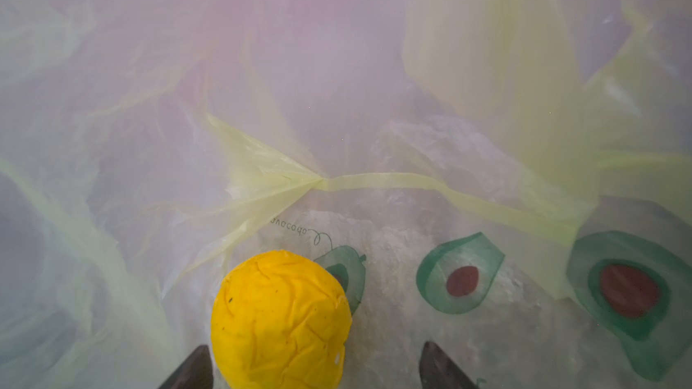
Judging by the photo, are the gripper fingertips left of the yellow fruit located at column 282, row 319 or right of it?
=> Right
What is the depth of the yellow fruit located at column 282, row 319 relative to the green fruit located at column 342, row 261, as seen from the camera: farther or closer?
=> Closer
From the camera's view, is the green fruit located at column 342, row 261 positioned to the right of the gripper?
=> Yes
